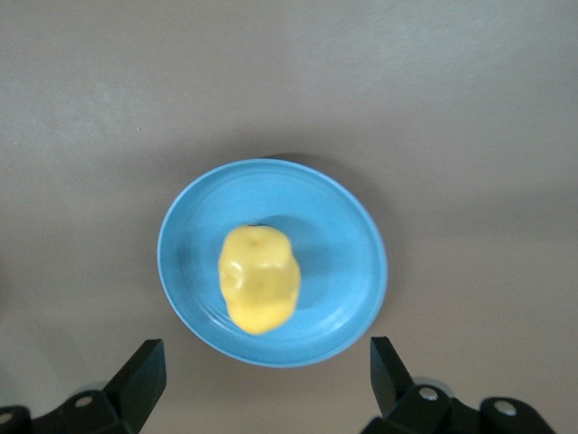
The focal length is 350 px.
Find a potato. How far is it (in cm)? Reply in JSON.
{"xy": [258, 277], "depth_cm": 27.5}
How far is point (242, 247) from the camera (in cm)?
28.2
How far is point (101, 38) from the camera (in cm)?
27.9
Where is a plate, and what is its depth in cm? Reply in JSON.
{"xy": [343, 234], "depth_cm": 29.5}
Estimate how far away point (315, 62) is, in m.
0.26
